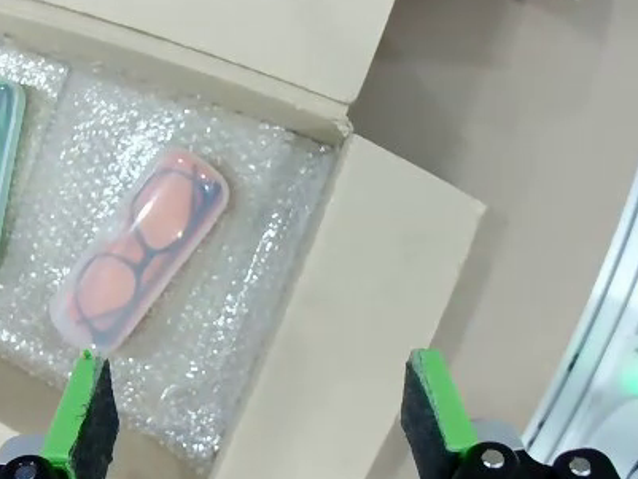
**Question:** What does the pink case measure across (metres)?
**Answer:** approximately 0.059 meters

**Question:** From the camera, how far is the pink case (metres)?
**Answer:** approximately 0.427 meters

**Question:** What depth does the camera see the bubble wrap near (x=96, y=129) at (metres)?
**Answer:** approximately 0.432 meters

